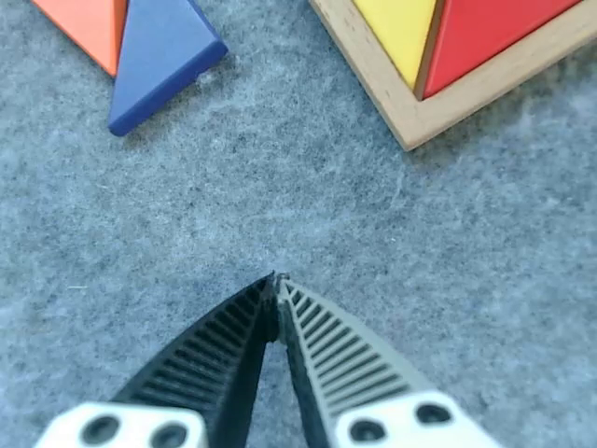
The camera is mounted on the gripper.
Relative to the camera, the loose blue triangle at x=163, y=61 sits at a depth of 0.13m.
The segment joining pixel x=242, y=21 and pixel x=585, y=217 has a length of 0.12m.
The depth of pixel x=100, y=247 is 0.14m.
The estimated depth of pixel x=242, y=21 from the camera is 0.14m.
Of pixel x=20, y=346 and pixel x=457, y=208, nearest the camera position is pixel x=457, y=208.
Pixel x=230, y=77 sits deeper in the scene than pixel x=343, y=367, by 0.05m.
